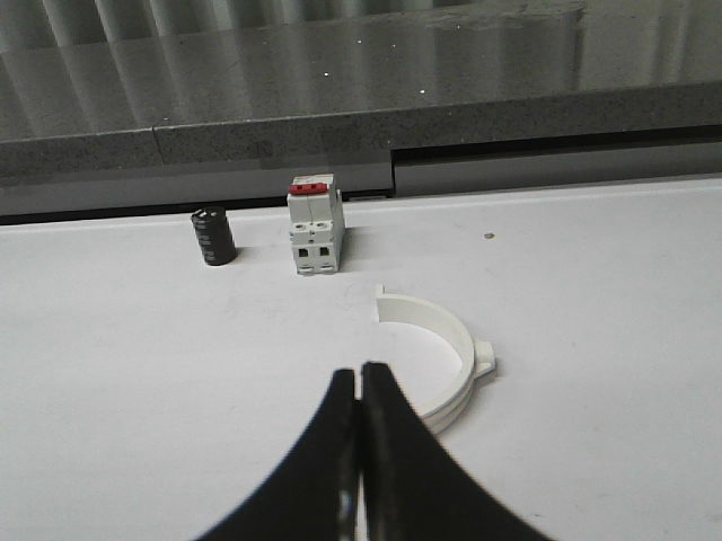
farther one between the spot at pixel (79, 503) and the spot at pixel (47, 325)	The spot at pixel (47, 325)
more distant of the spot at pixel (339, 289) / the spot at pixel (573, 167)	The spot at pixel (573, 167)
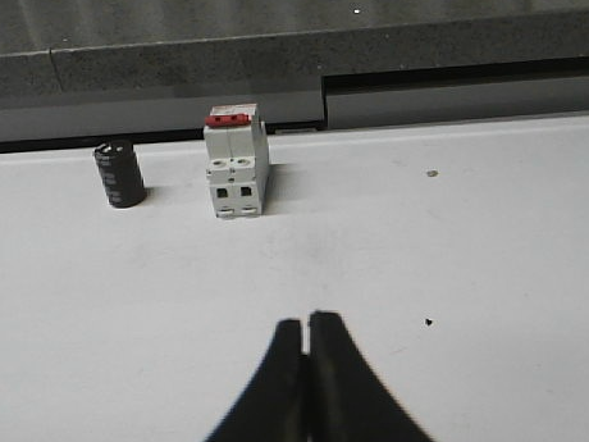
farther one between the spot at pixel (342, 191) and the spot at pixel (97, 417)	The spot at pixel (342, 191)
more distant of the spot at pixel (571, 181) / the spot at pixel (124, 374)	The spot at pixel (571, 181)
